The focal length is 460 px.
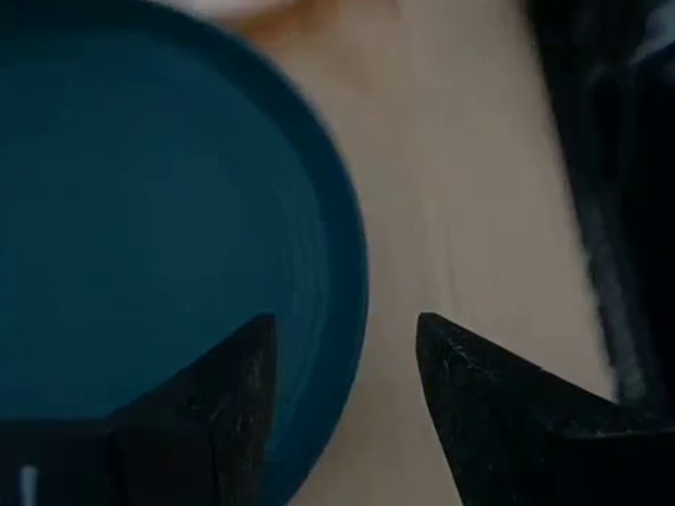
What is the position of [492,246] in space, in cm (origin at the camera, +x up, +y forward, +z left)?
(0.2, 17.8, -5.9)

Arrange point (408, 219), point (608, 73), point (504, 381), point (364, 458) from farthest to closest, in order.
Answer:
1. point (608, 73)
2. point (408, 219)
3. point (364, 458)
4. point (504, 381)

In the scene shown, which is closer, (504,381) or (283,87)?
(504,381)

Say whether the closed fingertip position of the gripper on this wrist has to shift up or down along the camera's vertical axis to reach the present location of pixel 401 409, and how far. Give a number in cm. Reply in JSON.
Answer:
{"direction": "down", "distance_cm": 3.4}

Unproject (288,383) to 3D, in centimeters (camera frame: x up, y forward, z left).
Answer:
(-4.4, 15.2, 1.6)

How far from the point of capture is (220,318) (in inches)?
6.04

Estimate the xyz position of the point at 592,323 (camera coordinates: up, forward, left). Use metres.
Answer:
(-0.027, 0.179, -0.098)

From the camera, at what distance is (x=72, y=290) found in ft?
0.485

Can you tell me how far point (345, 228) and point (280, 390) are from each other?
0.196ft

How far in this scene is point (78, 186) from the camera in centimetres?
15.4

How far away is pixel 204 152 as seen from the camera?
0.163 meters

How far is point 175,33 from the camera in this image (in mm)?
157

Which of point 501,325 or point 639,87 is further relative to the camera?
point 639,87

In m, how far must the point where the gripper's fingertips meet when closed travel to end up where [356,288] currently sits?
0.049

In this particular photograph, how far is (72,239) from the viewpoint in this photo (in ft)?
0.495

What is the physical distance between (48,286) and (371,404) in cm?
11.7

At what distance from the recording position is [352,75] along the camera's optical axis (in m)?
0.186

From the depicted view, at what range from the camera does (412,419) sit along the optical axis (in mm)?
158

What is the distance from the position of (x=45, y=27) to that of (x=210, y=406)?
0.528 ft

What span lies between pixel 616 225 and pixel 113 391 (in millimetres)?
200

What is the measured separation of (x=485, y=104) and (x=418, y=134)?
33 mm

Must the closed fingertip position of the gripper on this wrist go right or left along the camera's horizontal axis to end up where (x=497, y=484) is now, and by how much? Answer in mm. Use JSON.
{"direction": "right", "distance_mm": 21}

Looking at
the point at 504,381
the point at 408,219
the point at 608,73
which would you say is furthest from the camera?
the point at 608,73

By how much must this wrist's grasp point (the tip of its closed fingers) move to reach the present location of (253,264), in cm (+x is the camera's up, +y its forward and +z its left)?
(1.6, 4.9, 3.3)

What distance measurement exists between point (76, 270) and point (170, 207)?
38 millimetres

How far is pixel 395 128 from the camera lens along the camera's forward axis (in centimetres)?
18.4

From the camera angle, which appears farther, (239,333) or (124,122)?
(124,122)
